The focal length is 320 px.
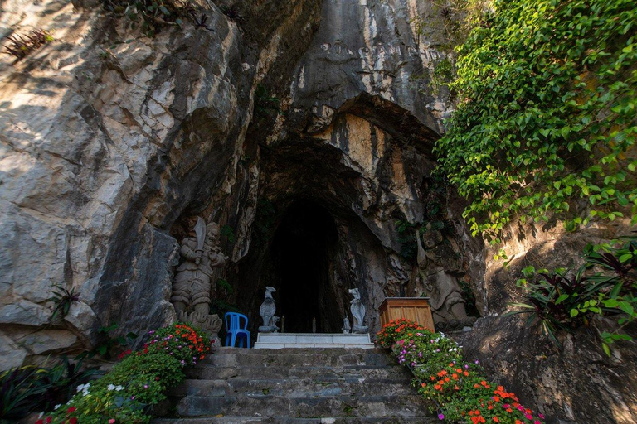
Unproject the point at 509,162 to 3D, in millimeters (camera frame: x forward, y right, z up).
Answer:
(4371, 2631, 679)

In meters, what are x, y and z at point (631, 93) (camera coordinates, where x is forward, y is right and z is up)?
(2.93, 2.89, 1.10)

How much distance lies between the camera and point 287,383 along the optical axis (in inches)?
149

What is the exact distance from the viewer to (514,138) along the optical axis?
13.8ft

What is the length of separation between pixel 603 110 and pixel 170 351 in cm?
562

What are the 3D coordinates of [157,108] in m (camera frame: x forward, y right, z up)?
(5.49, -2.79, 1.78)

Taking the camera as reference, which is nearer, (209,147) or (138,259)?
(138,259)

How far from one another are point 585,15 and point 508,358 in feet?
13.1

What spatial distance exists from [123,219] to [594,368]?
5.60m

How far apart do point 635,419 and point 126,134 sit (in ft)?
21.7

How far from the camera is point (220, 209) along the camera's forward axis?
25.3 ft

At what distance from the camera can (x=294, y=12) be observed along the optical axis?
31.5ft

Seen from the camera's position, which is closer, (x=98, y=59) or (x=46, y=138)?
(x=46, y=138)

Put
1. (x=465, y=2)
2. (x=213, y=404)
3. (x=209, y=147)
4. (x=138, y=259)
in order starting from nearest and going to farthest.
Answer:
(x=213, y=404) → (x=138, y=259) → (x=209, y=147) → (x=465, y=2)

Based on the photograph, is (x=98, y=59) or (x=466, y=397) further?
(x=98, y=59)

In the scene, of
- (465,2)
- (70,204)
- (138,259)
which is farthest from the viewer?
(465,2)

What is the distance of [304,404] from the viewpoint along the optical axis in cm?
340

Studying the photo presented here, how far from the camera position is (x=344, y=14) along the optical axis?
12.0m

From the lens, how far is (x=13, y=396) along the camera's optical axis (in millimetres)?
2785

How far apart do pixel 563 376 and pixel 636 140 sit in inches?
92.4

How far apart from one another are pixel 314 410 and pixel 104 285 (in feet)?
10.0

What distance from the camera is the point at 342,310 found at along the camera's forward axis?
13.4m

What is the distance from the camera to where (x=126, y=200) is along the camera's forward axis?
15.1ft
